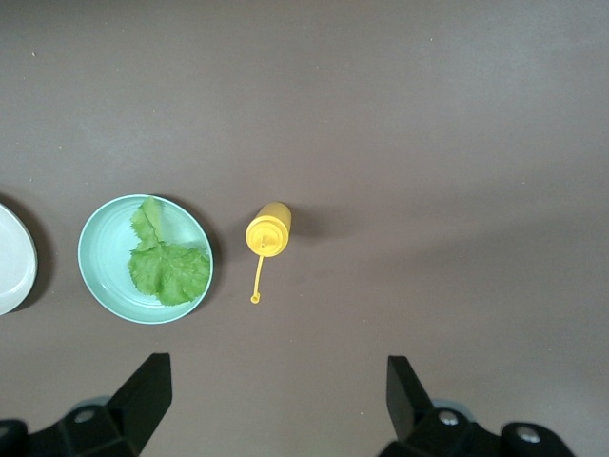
Q1. Would shifting the yellow squeeze bottle at pixel (268, 230) a little to the left in the picture bring it closer to the ruffled green lettuce leaf at pixel (167, 268) there?
A1. yes

Q2. A list of the two items meant to run from left to right was accidentally written right to left. Which item heads that mistaken list, the yellow squeeze bottle at pixel (268, 230) or the ruffled green lettuce leaf at pixel (167, 268)?
A2. the yellow squeeze bottle

